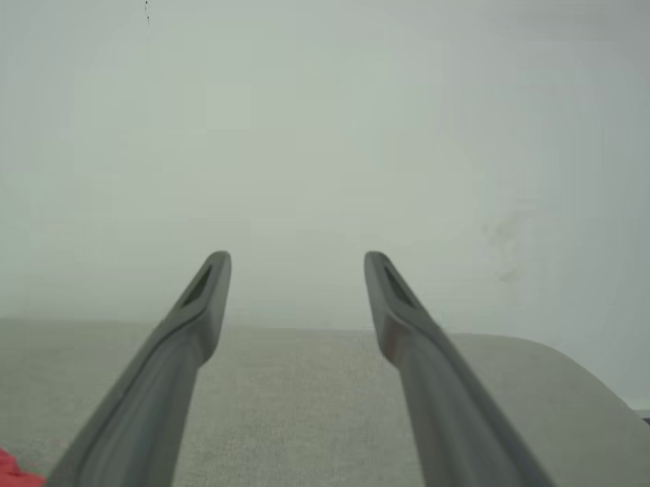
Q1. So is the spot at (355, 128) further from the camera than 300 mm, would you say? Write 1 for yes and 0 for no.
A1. 1

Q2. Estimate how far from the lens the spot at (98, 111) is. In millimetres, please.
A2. Approx. 615 mm

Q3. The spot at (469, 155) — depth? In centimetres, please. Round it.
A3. Approx. 62 cm

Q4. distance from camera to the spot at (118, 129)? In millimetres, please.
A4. Approx. 623 mm

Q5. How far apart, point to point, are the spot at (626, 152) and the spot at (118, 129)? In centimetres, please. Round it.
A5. Approx. 93 cm

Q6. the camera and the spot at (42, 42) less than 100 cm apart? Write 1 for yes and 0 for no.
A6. 1

